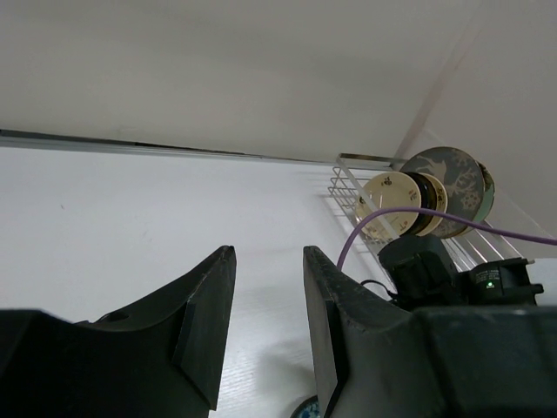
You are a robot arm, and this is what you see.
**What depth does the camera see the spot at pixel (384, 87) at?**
Around 88.0 cm.

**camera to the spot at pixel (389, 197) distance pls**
Around 72.5 cm.

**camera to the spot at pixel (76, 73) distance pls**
Around 60.0 cm.

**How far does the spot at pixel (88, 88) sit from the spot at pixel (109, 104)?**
Around 4.4 cm.

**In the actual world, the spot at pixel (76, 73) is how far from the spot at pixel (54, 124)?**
Around 11.3 cm.

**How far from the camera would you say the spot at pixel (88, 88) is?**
Around 62.3 cm.

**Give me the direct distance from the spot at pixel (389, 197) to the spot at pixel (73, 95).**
Around 64.9 cm.

